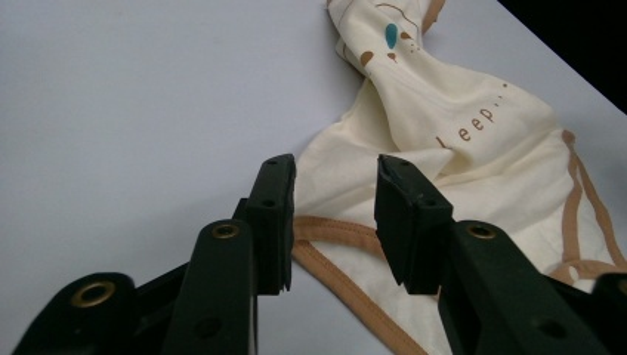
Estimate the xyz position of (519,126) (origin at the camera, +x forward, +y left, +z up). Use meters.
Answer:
(0.213, -0.138, 0.034)

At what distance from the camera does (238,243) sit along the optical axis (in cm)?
6.9

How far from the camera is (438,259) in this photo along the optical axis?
7.5 centimetres

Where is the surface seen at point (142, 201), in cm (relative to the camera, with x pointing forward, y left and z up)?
(15.1, 8.1, -1.1)

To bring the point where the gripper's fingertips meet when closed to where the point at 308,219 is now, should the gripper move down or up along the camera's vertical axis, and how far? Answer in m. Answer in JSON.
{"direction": "down", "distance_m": 0.020}

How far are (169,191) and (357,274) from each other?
0.103 metres

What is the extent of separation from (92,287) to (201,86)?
163 millimetres

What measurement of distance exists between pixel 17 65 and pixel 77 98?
3.5 centimetres

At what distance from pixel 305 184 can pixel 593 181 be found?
27.0 centimetres

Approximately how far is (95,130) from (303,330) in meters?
0.143

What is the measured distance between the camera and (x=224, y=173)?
172 millimetres

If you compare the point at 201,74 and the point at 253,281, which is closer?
the point at 253,281

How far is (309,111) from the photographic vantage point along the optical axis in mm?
217

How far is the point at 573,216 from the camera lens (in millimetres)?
242

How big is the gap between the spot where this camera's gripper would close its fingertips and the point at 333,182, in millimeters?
64

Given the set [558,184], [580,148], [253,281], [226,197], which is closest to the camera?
[253,281]

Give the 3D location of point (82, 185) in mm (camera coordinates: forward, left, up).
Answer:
(147, 107, -4)

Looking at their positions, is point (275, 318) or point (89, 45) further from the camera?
point (89, 45)

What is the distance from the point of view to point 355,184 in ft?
0.580

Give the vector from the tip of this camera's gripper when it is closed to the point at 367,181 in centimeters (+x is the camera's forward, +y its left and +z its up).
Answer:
(6.7, -2.0, 0.0)

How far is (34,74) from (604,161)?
446 mm

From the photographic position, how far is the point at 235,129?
0.624 feet

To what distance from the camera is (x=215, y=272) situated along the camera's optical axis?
0.061 m

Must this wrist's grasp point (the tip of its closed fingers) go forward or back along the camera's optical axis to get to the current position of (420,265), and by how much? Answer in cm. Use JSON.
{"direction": "back", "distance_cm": 3.7}

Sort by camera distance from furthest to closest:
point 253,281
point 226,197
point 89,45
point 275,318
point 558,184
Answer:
point 558,184
point 89,45
point 226,197
point 275,318
point 253,281

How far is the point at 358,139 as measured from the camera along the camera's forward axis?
21.2 cm

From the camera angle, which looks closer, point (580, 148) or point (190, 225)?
point (190, 225)
